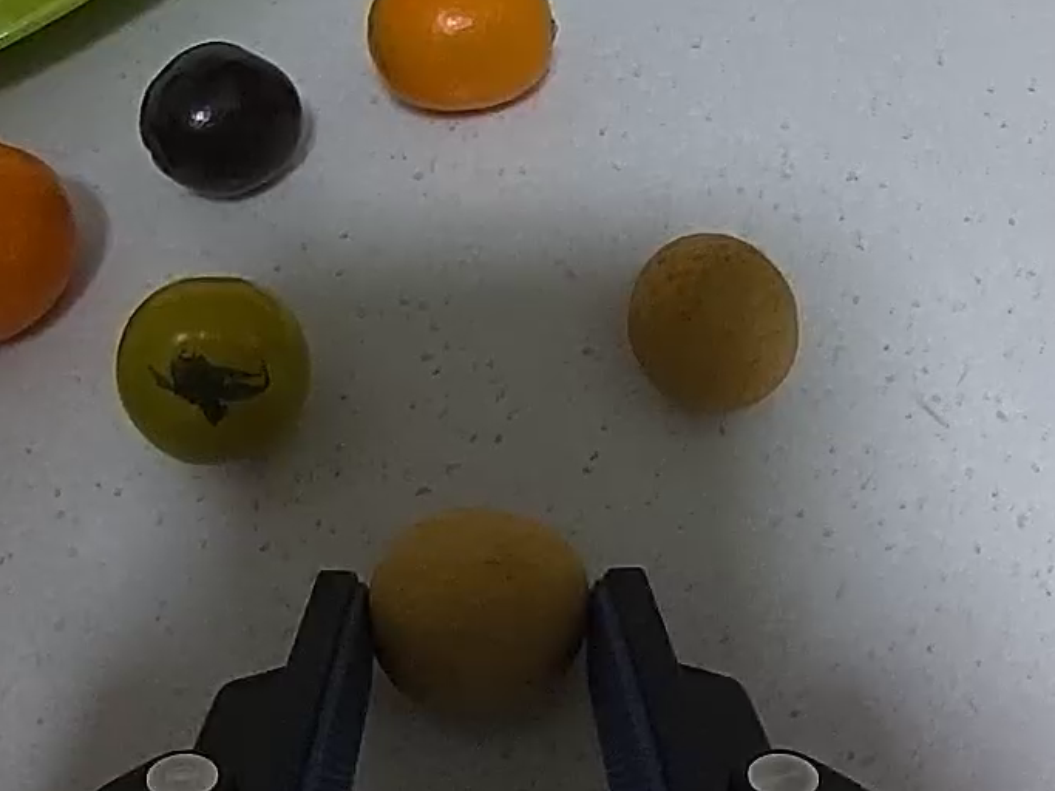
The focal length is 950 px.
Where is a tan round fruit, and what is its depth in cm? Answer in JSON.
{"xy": [478, 609], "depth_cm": 10.5}
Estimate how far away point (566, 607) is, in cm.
10.9
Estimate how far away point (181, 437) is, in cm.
13.2
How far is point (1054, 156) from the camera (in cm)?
17.0
